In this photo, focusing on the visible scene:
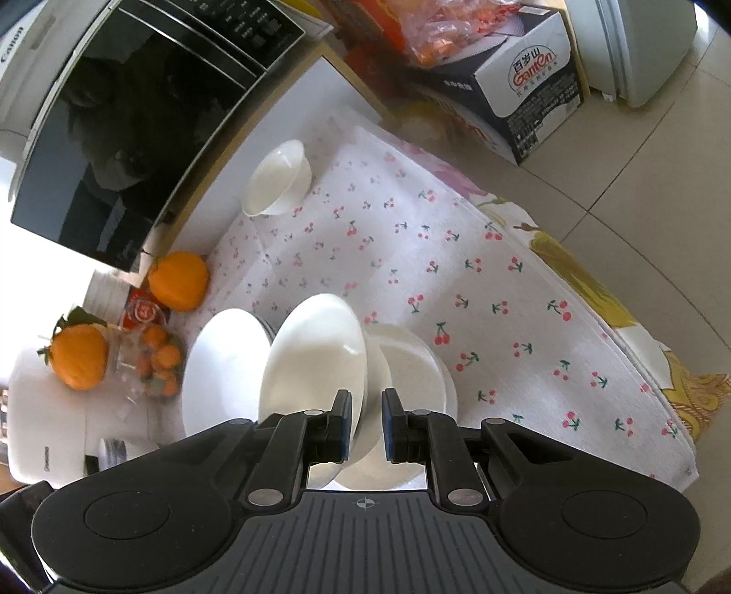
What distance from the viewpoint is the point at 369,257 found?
1.024 ft

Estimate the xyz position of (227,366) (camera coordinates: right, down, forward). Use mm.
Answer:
(-159, 58, 367)

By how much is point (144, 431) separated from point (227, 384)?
248 mm

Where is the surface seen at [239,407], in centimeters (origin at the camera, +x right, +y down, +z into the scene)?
(-13.7, 9.9, 34.3)

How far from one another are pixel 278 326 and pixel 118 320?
32.2 cm

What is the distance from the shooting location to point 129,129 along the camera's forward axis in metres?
0.314

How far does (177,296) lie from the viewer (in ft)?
1.488

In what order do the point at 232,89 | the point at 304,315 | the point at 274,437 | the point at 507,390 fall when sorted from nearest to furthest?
the point at 274,437, the point at 304,315, the point at 507,390, the point at 232,89

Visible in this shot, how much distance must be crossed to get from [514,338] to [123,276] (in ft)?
2.085

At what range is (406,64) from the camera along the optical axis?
1.700 ft

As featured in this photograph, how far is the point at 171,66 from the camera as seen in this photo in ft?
0.948

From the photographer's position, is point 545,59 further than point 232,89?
Yes

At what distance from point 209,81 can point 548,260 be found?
0.436 m

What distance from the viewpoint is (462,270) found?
0.248m

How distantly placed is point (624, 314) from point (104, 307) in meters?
0.640

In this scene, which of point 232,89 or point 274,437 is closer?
point 274,437

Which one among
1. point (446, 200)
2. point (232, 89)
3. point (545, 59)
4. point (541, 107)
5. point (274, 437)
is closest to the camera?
point (274, 437)

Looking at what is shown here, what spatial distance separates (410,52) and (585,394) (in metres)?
0.588

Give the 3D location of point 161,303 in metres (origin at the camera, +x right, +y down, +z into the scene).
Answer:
(-0.357, -0.021, 0.518)

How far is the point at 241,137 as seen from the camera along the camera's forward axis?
439 millimetres

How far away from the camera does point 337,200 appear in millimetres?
366

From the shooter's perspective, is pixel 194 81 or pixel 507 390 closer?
pixel 507 390

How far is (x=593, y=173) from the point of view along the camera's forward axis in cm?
48.0
